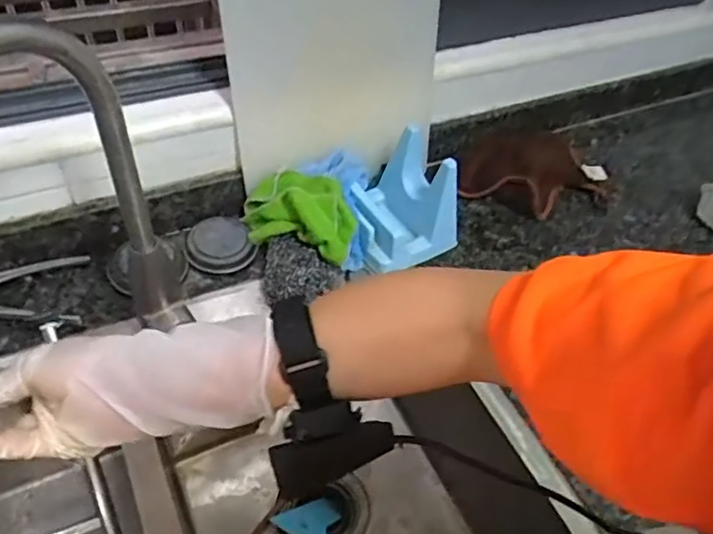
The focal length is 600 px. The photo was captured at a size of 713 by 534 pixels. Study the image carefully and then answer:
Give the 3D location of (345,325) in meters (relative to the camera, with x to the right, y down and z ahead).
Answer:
(-0.006, 0.034, 0.350)

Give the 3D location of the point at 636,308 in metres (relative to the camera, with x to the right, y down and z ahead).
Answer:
(0.124, 0.018, 0.266)

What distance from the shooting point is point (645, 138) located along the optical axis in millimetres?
1026

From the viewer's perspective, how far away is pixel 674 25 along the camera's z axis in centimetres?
96.7

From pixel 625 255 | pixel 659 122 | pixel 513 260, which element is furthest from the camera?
pixel 659 122

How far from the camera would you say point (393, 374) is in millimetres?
355

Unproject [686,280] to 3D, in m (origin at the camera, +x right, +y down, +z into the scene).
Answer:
(0.144, 0.006, 0.263)

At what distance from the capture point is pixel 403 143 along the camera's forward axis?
2.345 feet

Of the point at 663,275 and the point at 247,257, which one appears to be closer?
the point at 663,275

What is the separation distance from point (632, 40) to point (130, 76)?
0.740m

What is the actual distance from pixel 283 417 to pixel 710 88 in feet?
3.511

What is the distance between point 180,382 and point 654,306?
24.9 centimetres

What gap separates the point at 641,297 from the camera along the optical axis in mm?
270

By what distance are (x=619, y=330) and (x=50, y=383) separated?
0.313 meters

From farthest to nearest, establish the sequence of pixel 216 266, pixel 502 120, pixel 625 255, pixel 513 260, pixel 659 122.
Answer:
pixel 659 122
pixel 502 120
pixel 513 260
pixel 216 266
pixel 625 255

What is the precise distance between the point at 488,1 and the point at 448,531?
2.075ft

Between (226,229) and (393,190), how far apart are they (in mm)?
213

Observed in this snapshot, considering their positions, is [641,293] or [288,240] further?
[288,240]

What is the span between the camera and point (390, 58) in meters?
0.833

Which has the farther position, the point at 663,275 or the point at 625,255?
the point at 625,255

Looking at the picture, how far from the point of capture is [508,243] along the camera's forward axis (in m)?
0.775

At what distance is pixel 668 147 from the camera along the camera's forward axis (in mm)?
987

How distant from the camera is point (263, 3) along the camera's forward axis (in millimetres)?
815
